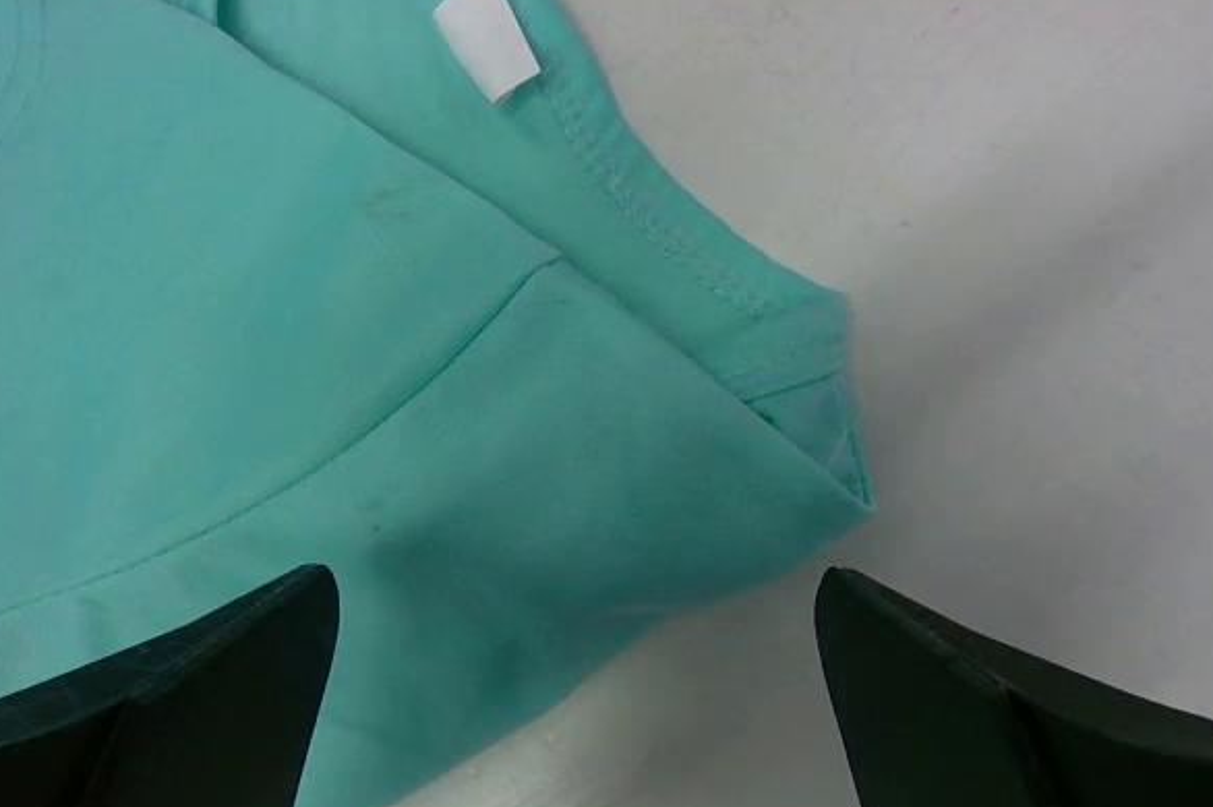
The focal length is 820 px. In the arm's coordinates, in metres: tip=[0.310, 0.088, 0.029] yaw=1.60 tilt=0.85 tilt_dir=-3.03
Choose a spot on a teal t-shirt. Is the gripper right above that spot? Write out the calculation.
Teal t-shirt: at (265, 317)
Spot straight below the gripper: (572, 558)
Error right in the image ≈ -0.070 m
Error up in the image ≈ 0.052 m
Image right, in the arm's axes = (cos(yaw), sin(yaw)) = (cos(1.60), sin(1.60)) = (-0.029, 1.000)
Image up, in the arm's axes = (-sin(yaw), cos(yaw)) = (-1.000, -0.029)
Move = error right × image right + error up × image up = -0.070 × (-0.029, 1.000) + 0.052 × (-1.000, -0.029) = (-0.050, -0.072) m
Goal = tip + move = (0.310, 0.088) + (-0.050, -0.072) = (0.260, 0.016) m
Distance to move = √((-0.050)² + (-0.072)²) = 0.088 m
Lined up (within 0.02 m)? 0.088 ≥ 0.02, so no
